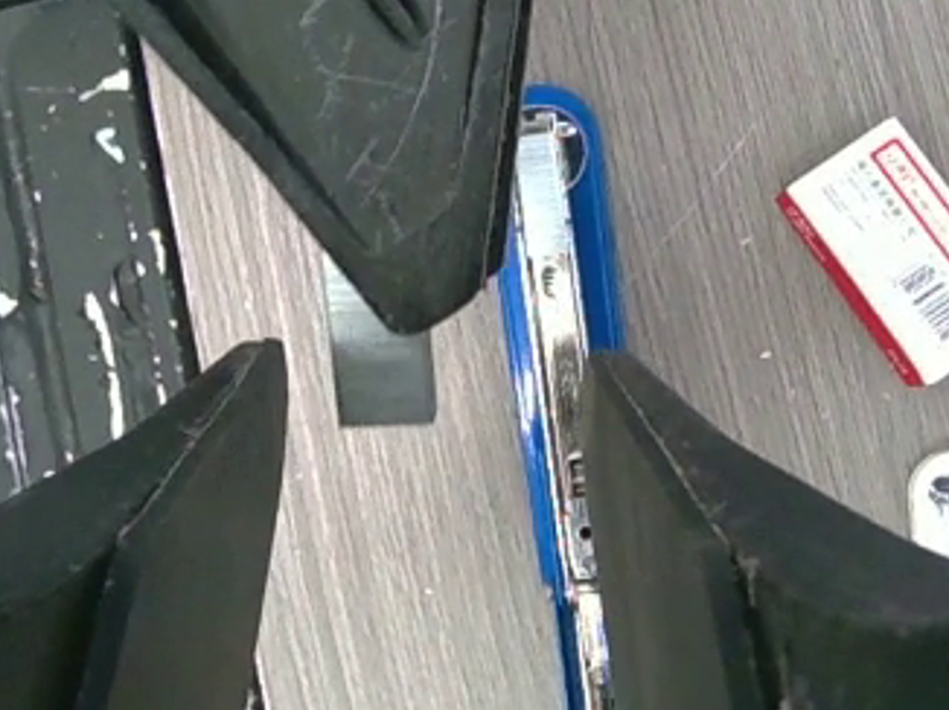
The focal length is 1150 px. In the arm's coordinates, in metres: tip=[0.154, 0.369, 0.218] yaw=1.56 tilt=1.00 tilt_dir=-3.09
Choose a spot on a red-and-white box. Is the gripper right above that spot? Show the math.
Red-and-white box: at (880, 219)
Spot straight below the gripper: (431, 371)
Offset right in the picture ≈ 0.107 m
Offset up in the picture ≈ 0.042 m
Picture right, in the arm's axes = (cos(yaw), sin(yaw)) = (cos(1.56), sin(1.56)) = (0.011, 1.000)
Picture up, in the arm's axes = (-sin(yaw), cos(yaw)) = (-1.000, 0.011)
Move = offset right * picture right + offset up * picture up = 0.107 * (0.011, 1.000) + 0.042 * (-1.000, 0.011) = (-0.041, 0.107) m
Target = tip + move = (0.154, 0.369) + (-0.041, 0.107) = (0.113, 0.476) m
Length of the move = sqrt((-0.041)^2 + 0.107^2) = 0.115 m
Lined up (within 0.02 m)? 0.115 >= 0.02, so no
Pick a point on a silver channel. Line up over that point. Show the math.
Silver channel: at (542, 213)
Spot straight below the gripper: (431, 371)
Offset right in the picture ≈ 0.012 m
Offset up in the picture ≈ 0.044 m
Picture right, in the arm's axes = (cos(yaw), sin(yaw)) = (cos(1.56), sin(1.56)) = (0.011, 1.000)
Picture up, in the arm's axes = (-sin(yaw), cos(yaw)) = (-1.000, 0.011)
Move = offset right * picture right + offset up * picture up = 0.012 * (0.011, 1.000) + 0.044 * (-1.000, 0.011) = (-0.044, 0.012) m
Target = tip + move = (0.154, 0.369) + (-0.044, 0.012) = (0.110, 0.381) m
Length of the move = sqrt((-0.044)^2 + 0.012^2) = 0.046 m
Lined up before moving (within 0.02 m)? 0.046 >= 0.02, so no
